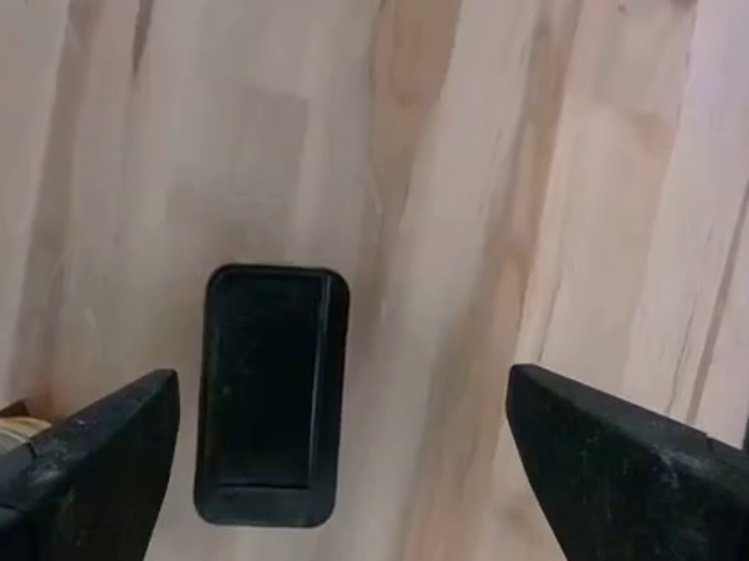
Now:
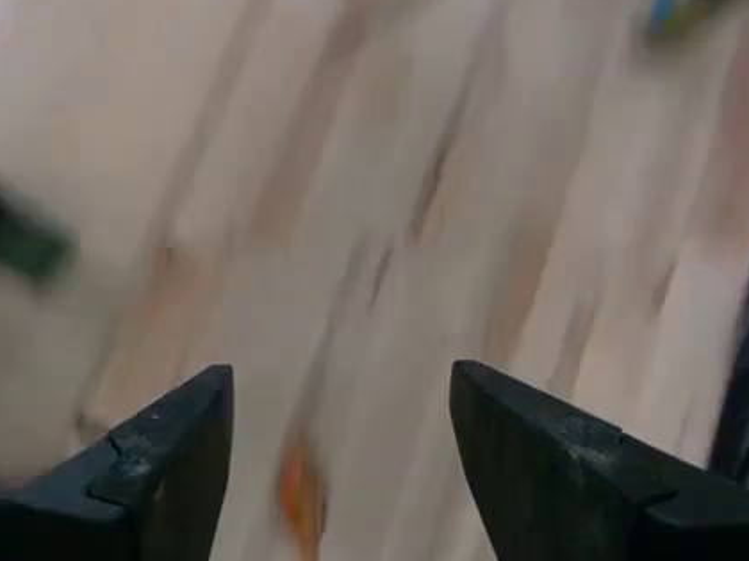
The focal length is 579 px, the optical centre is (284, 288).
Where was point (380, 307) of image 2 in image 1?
[155, 73]
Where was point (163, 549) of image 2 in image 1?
on the gripper
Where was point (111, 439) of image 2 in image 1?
on the gripper
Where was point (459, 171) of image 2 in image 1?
out of view
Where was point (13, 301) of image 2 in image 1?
out of view
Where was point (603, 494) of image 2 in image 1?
on the gripper
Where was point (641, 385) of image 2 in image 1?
[664, 146]
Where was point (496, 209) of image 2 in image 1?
out of view
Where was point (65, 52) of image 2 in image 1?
out of view
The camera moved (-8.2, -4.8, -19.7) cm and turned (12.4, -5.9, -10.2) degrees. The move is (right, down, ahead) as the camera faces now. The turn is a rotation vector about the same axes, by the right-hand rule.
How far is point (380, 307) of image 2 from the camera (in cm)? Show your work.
Same point in image 1: (155, 73)
Lens distortion: small
Without the rotation = (155, 73) rotated by (-12.4, 5.9, 10.2) degrees = (248, 196)
Disparity in x = 248 - 380 = -132 px
Pixels from centre = 248 - 284 = -36 px
Depth = (focal length · move right - pixels from centre · move ahead) / disparity = (579 · (-8.2) - (-36) · (-19.7)) / (-132) = (-4747.8 - 709.2) / (-132) = -5457 / (-132) = 41.3 cm
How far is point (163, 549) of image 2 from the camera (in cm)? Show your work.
Same point in image 1: it moves with the camera, so can't triangulate
Depth by eye ≈ 6.7 cm
